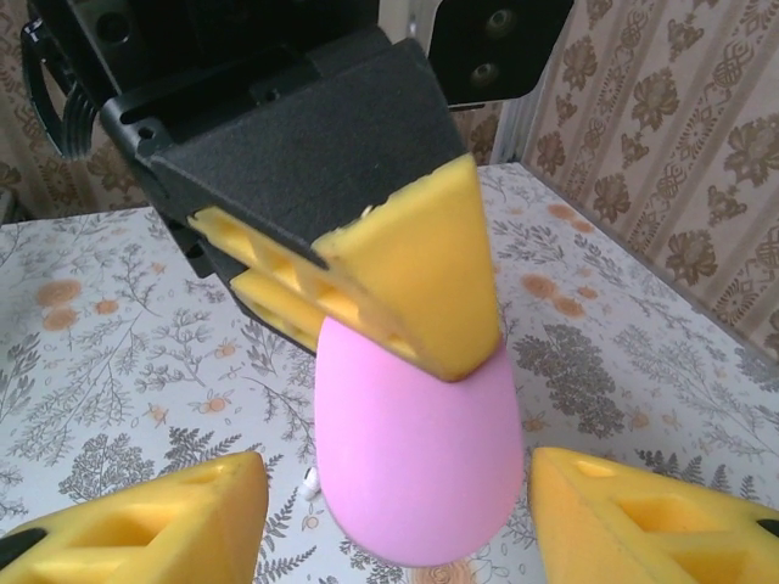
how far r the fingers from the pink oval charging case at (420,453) 10 millimetres
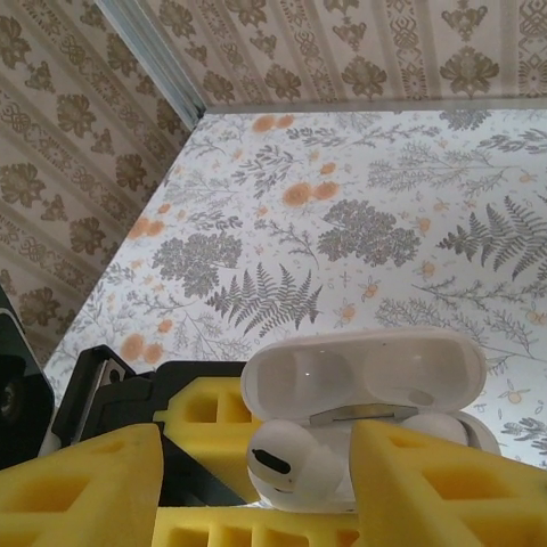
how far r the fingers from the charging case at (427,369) 45 millimetres
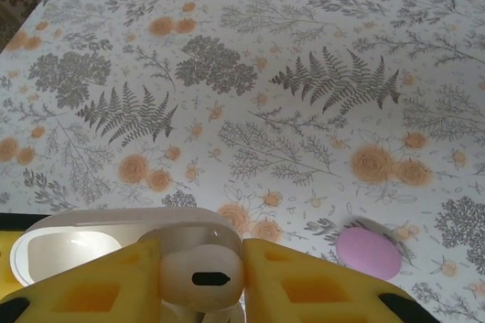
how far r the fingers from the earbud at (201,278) 8 millimetres
